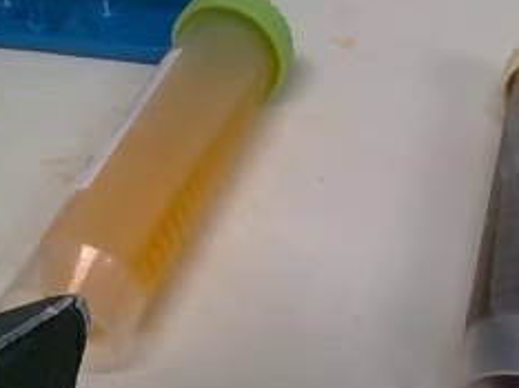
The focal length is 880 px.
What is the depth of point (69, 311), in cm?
9.5
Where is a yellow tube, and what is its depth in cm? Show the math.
Location: (114, 244)
Edge pixels: (111, 143), (209, 205)
Span in the image = √((209 − 111)² + (205 − 143)²) = 116 px
Physical span ≈ 2.7 cm
Depth = focal length × physical span / span in the image = 880 × 2.7 / 116 = 20.5 cm
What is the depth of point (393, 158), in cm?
24.9
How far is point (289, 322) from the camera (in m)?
0.208
